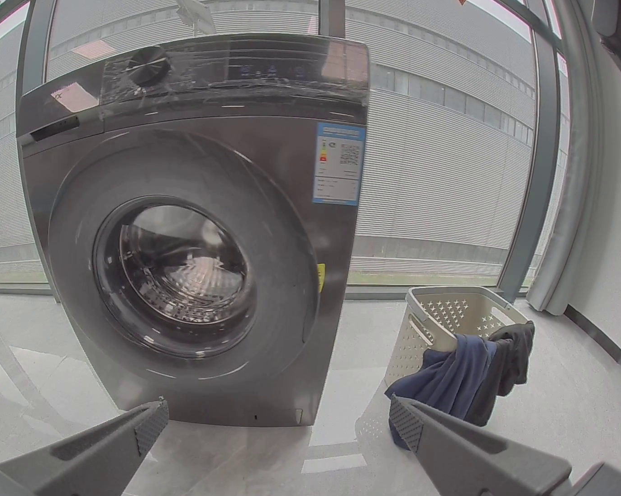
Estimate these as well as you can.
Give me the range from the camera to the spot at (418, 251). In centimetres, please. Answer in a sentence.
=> The spot at (418, 251) appears at a camera distance of 136.1 cm.
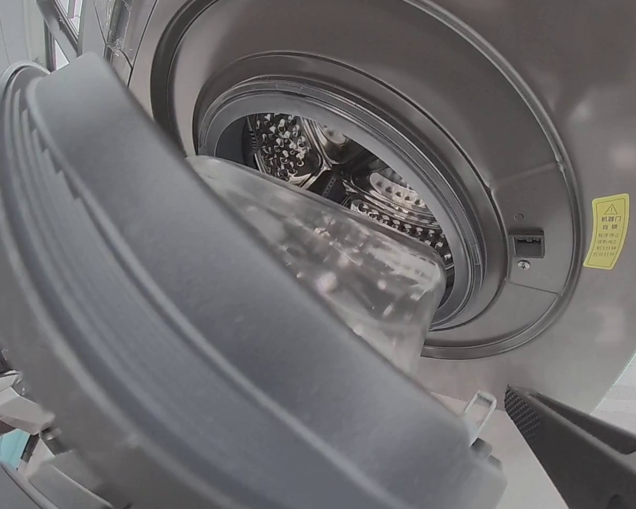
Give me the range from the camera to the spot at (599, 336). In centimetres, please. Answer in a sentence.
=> The spot at (599, 336) appears at a camera distance of 14.3 cm.
